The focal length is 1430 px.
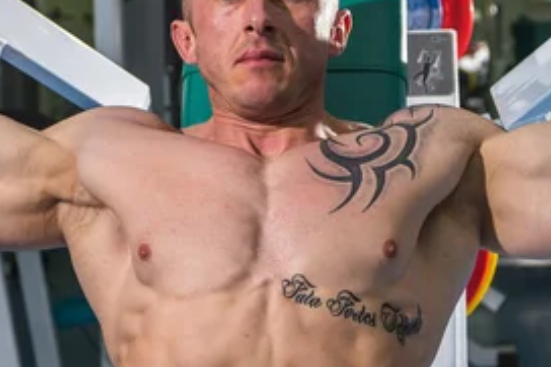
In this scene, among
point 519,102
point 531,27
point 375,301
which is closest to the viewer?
point 375,301

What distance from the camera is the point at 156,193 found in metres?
1.71

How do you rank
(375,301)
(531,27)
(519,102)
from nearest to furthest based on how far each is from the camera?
1. (375,301)
2. (519,102)
3. (531,27)

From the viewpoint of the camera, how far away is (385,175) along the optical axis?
1.72 metres

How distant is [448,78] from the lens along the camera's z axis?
229cm

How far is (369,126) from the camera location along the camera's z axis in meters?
2.02

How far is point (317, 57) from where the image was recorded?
184 cm

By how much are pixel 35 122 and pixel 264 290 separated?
67.1 inches

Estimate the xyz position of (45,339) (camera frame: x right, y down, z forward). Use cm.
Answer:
(-60, 41, 375)

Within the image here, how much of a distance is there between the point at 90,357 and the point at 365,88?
350 cm

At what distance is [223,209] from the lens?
1690 millimetres

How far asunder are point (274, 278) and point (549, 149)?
36cm

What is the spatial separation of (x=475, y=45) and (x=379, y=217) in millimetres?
5685

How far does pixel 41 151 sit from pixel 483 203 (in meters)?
0.55

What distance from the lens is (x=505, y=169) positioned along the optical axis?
1.74 meters

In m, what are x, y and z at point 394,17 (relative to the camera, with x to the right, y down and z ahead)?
(0.18, -0.25, 2.18)

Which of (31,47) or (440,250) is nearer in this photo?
(440,250)

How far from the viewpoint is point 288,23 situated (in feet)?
5.95

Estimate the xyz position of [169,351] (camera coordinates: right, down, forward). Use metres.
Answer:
(-0.12, 0.19, 1.65)

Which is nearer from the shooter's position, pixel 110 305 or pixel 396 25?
pixel 110 305

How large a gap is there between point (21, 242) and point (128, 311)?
0.18 metres

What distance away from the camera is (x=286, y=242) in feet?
5.46

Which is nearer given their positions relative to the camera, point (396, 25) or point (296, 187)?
point (296, 187)
